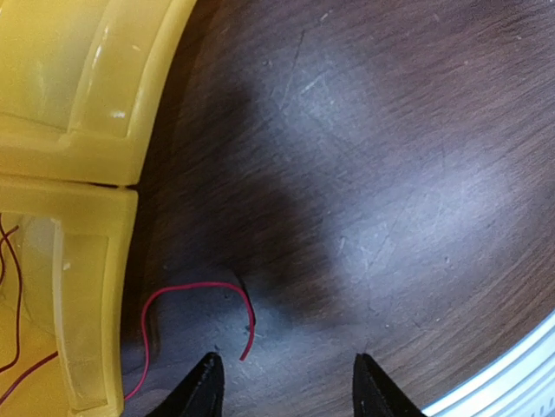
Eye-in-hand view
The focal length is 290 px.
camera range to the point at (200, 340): 131 mm.
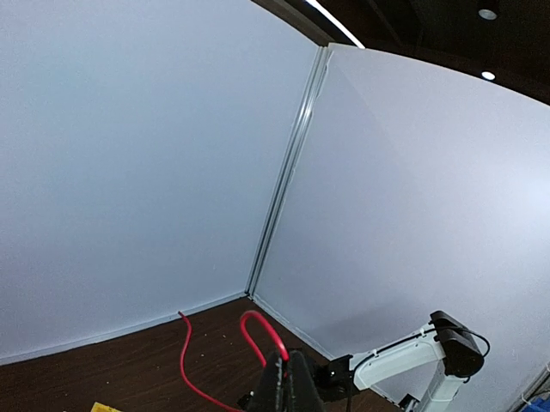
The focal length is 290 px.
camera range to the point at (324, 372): 514 mm.
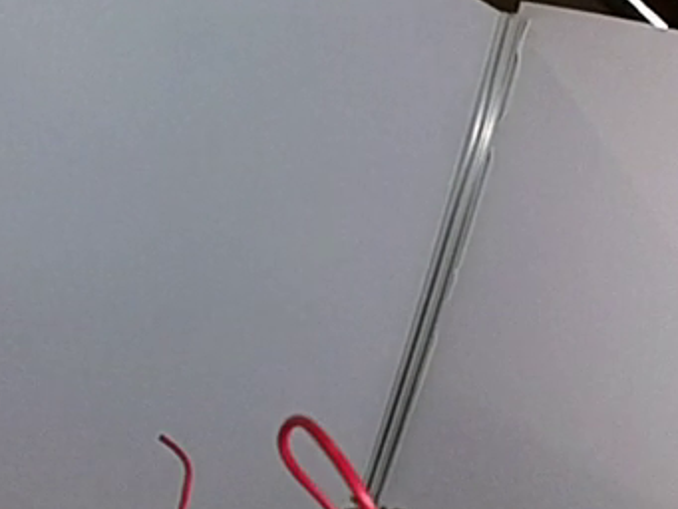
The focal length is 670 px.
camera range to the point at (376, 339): 1076 mm.
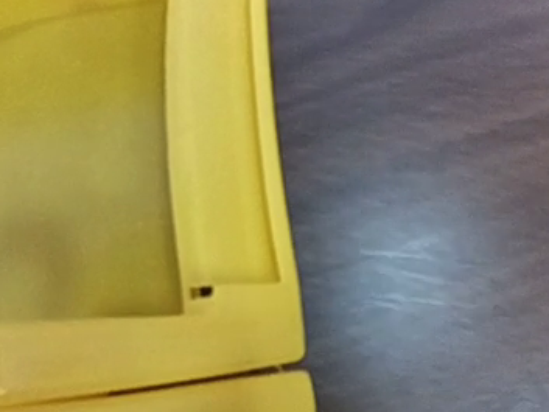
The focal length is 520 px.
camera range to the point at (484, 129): 145 mm.
